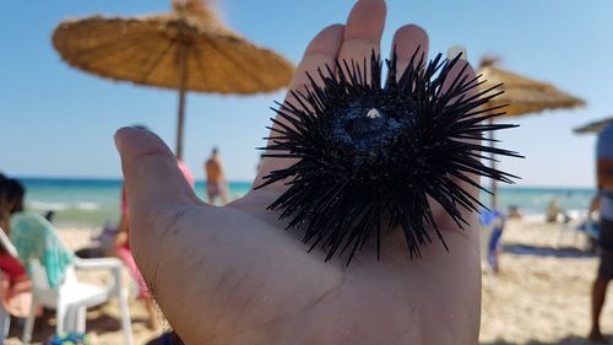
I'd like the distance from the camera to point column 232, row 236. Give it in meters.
That's 0.253 metres.
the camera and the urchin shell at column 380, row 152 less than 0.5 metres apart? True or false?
True.
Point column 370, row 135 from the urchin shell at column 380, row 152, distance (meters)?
~0.007 metres
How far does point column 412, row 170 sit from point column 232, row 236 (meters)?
Roughly 0.071 metres.
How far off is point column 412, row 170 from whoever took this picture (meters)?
That's 0.259 metres.
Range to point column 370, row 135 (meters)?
About 0.258 metres.
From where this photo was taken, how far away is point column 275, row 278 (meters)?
Point column 275, row 278 sits about 0.249 metres away.
